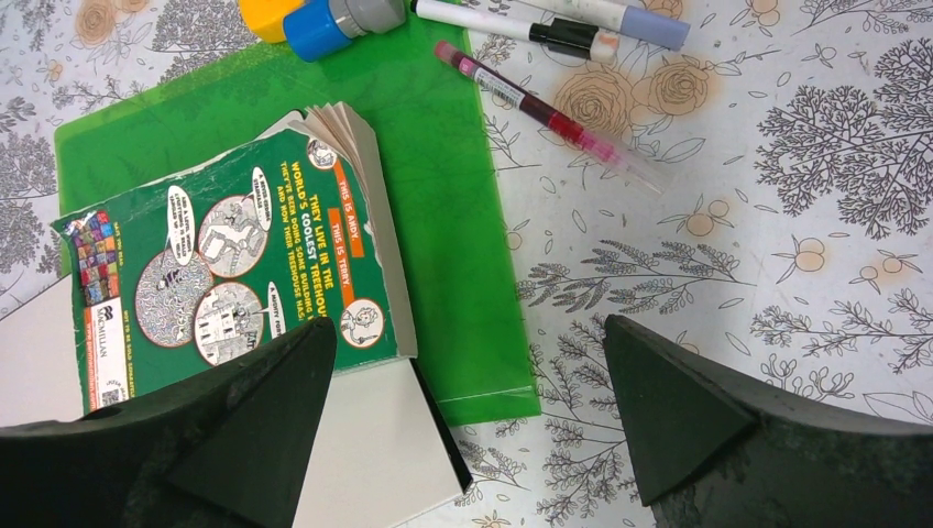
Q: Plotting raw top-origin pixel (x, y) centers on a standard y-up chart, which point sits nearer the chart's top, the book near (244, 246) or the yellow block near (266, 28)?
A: the book
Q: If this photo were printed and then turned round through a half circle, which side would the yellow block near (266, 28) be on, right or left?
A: right
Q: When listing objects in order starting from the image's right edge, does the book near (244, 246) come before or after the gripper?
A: after
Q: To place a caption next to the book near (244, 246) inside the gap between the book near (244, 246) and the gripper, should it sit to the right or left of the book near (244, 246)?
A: right
